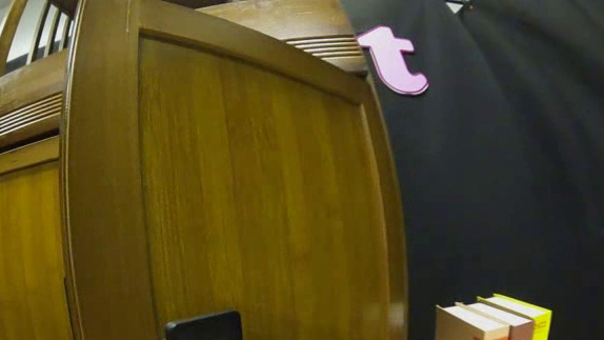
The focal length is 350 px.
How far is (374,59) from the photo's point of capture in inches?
38.41

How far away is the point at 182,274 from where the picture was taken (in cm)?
14.6

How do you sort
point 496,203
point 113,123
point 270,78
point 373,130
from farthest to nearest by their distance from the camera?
point 496,203, point 373,130, point 270,78, point 113,123

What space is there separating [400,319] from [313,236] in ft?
0.548

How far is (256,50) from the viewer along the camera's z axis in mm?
232

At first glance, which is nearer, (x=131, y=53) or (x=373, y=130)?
(x=131, y=53)

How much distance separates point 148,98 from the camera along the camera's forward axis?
0.524 feet

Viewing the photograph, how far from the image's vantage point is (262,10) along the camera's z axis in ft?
1.283

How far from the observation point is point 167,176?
158 mm

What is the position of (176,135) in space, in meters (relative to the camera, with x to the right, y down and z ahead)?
(-0.064, -0.022, 0.168)

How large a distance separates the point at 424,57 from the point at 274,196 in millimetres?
996

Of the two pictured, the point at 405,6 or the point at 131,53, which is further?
the point at 405,6

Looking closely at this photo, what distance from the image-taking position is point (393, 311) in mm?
297

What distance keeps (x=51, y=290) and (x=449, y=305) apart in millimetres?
907

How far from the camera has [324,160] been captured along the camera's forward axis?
0.864 ft

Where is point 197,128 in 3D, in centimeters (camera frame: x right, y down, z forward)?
(-5.6, -2.7, 18.0)

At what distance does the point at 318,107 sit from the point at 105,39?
0.174 meters

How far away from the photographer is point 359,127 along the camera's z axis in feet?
1.058

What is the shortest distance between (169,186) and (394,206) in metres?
0.233

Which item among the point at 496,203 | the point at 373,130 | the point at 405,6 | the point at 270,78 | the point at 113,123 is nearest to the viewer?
the point at 113,123

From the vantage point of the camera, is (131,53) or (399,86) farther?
(399,86)

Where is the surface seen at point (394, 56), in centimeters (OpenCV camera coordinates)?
(30.4, -40.9, 98.3)

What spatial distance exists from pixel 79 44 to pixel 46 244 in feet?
1.001
